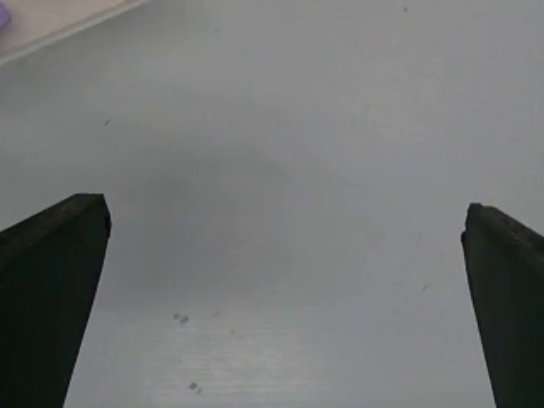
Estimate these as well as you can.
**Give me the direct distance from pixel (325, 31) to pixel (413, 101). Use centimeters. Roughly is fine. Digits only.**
8

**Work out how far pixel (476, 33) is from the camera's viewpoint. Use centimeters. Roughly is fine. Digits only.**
42

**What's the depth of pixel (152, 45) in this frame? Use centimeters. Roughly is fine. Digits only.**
34

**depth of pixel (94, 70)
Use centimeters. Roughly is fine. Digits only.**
33

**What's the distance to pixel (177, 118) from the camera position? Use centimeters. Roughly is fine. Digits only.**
35

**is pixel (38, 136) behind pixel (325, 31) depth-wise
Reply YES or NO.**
NO

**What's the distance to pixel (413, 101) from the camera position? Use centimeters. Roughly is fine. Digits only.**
41

